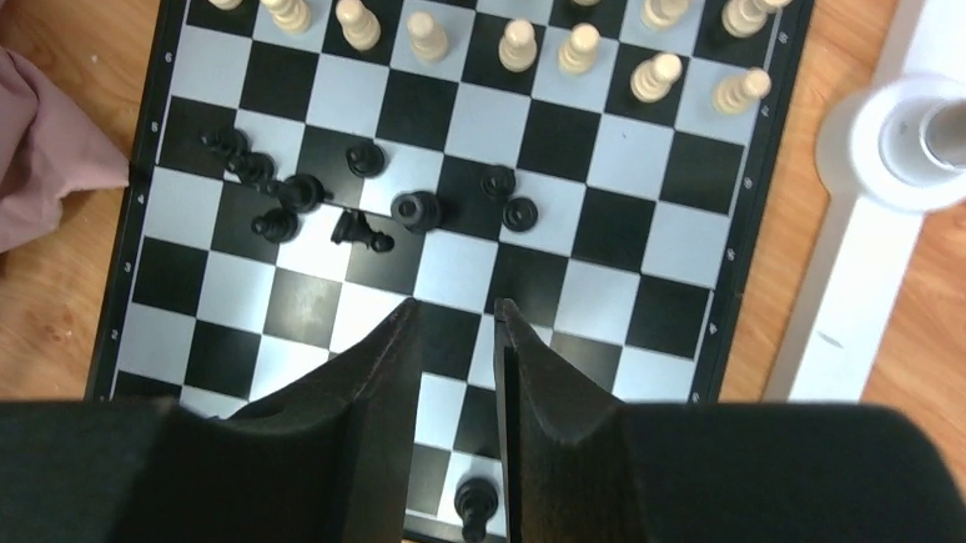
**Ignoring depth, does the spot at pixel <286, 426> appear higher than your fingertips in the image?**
No

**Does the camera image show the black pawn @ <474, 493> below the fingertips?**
Yes

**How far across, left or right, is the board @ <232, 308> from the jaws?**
4.2 inches left

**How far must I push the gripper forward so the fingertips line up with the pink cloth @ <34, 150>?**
About 3.9 inches

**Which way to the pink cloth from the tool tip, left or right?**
Left

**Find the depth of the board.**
About 9.5 inches

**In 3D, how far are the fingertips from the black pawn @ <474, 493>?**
About 4.9 inches

